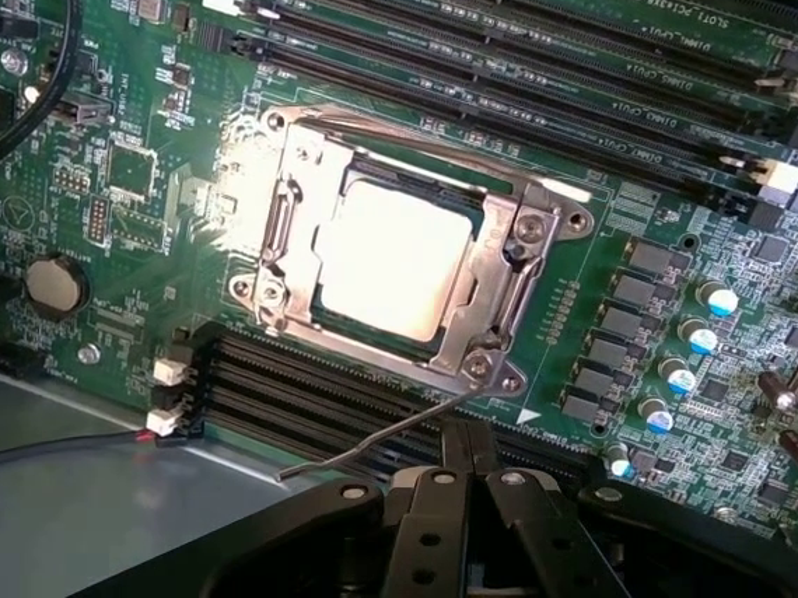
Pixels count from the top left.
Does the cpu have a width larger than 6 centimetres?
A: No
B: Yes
A

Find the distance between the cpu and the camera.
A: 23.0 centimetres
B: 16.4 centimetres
B

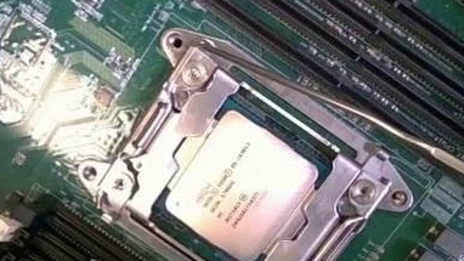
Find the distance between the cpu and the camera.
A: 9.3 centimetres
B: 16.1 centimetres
B

